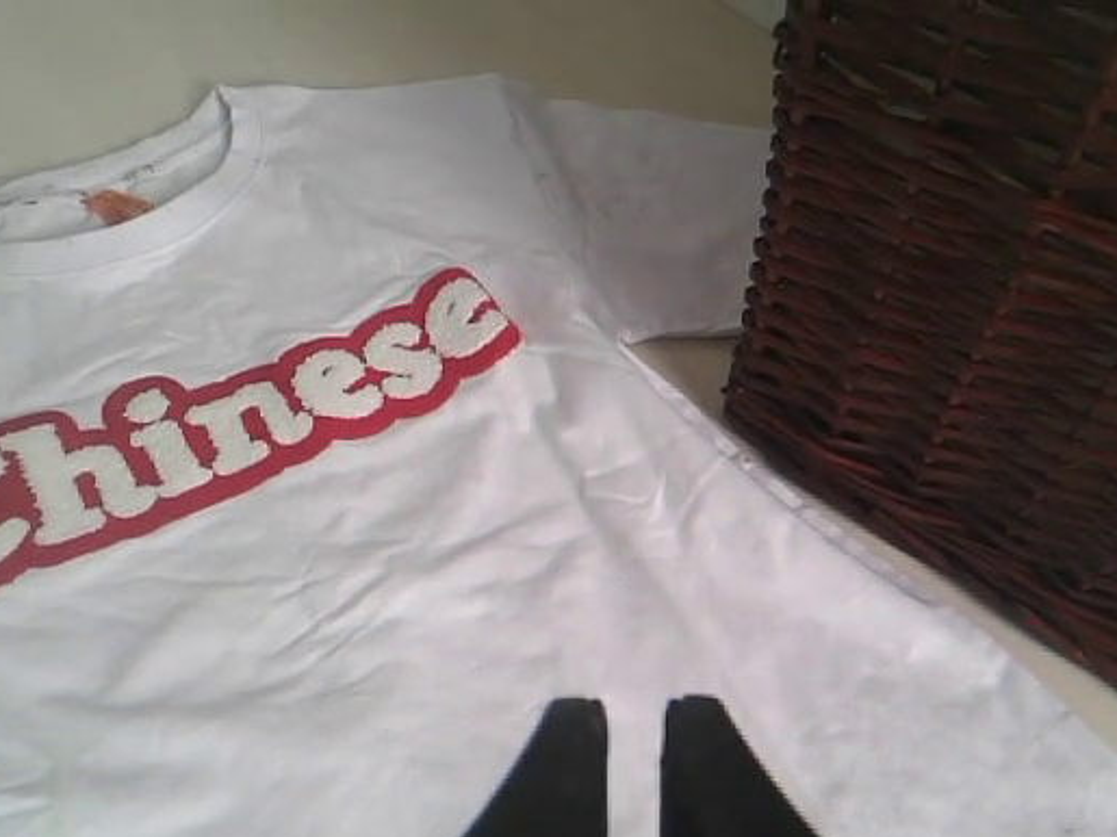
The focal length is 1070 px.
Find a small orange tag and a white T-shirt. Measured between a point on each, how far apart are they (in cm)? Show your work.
Small orange tag: at (118, 207), depth: about 57.9 cm
White T-shirt: at (319, 486), depth: about 48.9 cm
Gap in the image plane: about 20.0 cm
Depth gap = 57.9 - 48.9 = 9.0 cm
Total distance = sqrt(gap in the image plane^2 + depth gap^2) = sqrt(20.0^2 + 9.0^2) = 21.9 cm
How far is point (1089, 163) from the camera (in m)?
0.316
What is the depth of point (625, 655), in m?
0.451
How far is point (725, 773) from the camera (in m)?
0.097
